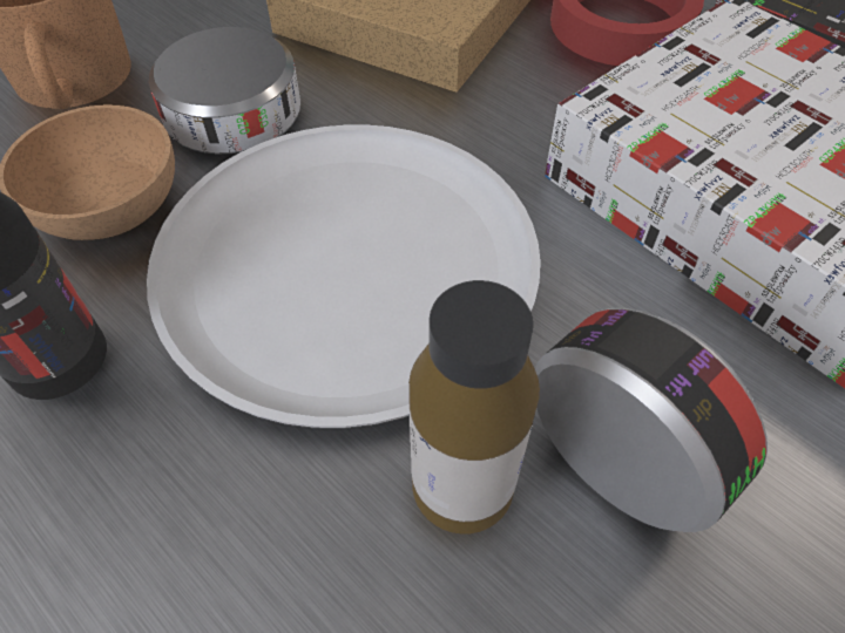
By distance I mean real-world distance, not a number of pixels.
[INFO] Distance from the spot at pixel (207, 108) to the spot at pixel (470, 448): 10.6 inches
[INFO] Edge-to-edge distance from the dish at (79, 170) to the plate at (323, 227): 0.3 inches
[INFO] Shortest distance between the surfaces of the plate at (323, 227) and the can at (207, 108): 0.4 inches
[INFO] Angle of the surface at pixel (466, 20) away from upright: 90 deg
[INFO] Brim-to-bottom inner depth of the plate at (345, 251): 0.4 inches
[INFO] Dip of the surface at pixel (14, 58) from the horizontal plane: 88 deg
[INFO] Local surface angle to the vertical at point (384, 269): 90 deg
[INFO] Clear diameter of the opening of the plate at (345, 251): 7.4 inches
